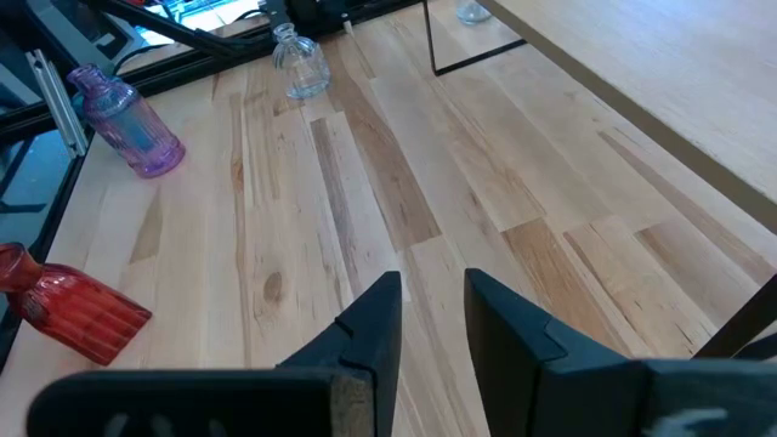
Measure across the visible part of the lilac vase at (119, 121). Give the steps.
Actual size ≈ 6.2 cm
Endpoints: (102, 137), (144, 101)
Apparent size = √((144 − 102)² + (137 − 101)²) = 55 px
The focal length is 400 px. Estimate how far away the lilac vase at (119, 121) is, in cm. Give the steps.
Depth = focal length × actual size / apparent size = 400 × 6.2 / 55 = 45.1 cm
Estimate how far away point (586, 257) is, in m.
0.301
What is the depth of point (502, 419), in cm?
7.8
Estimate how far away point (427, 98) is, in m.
0.470
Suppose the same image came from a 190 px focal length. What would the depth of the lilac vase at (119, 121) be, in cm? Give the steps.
Depth = focal length × actual size / apparent size = 190 × 6.2 / 55 = 21.4 cm
